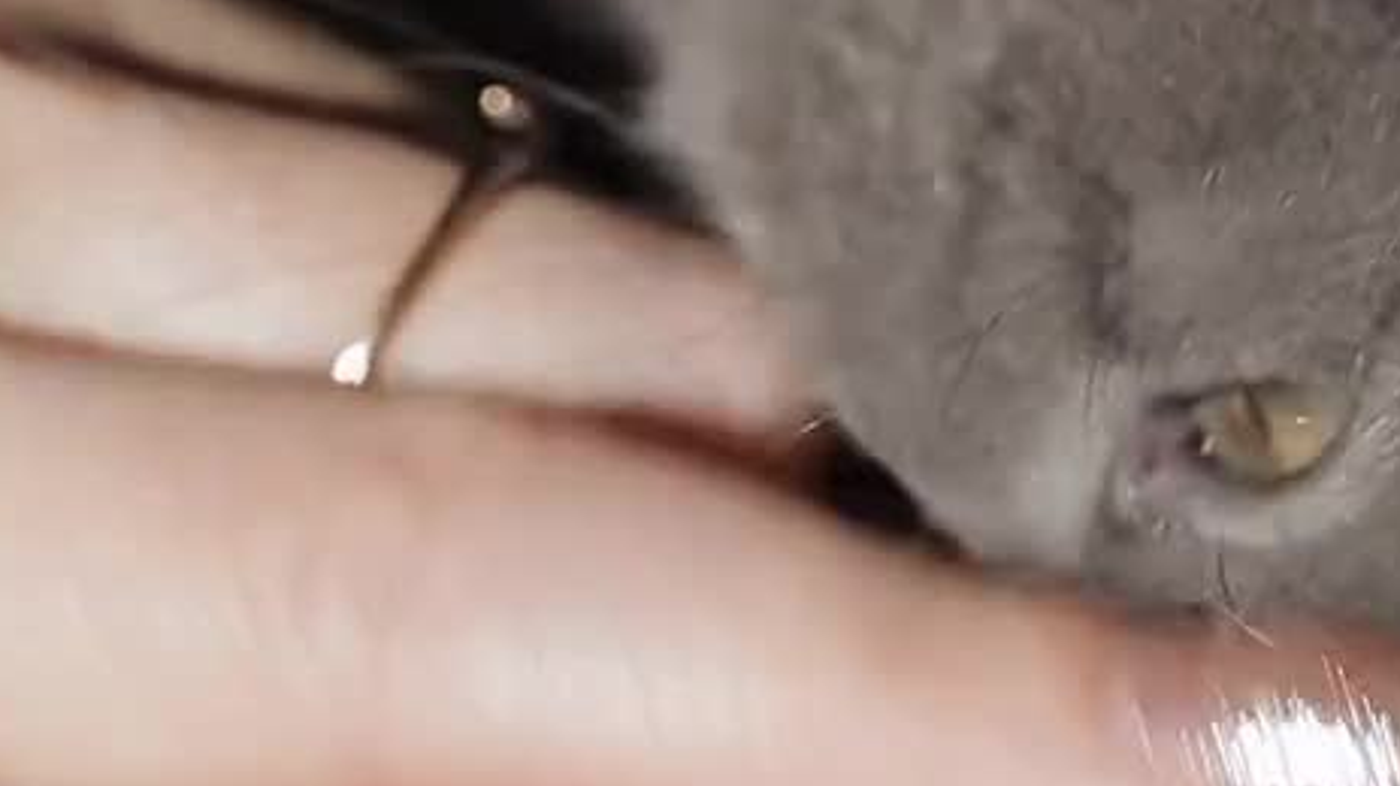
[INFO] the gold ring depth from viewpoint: 23.1 cm
